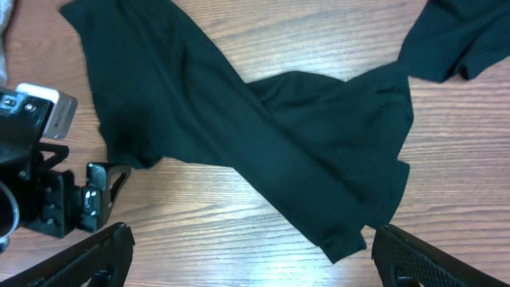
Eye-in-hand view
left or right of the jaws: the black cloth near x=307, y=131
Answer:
The black cloth near x=307, y=131? right.
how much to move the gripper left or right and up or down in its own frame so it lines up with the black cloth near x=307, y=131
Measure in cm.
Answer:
Go 7.7 centimeters right and 7.0 centimeters down.
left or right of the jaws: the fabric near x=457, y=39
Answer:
The fabric near x=457, y=39? right.
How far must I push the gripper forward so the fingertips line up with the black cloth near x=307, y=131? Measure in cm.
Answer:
27.7 centimeters from the fingertips.
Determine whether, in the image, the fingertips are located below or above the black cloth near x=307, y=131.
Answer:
In the image, the fingertips are below the black cloth near x=307, y=131.
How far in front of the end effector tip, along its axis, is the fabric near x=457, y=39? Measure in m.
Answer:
Roughly 0.298 meters.
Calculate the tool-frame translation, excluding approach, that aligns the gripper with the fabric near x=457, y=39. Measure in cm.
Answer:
It's 27.2 centimeters right and 5.4 centimeters up.
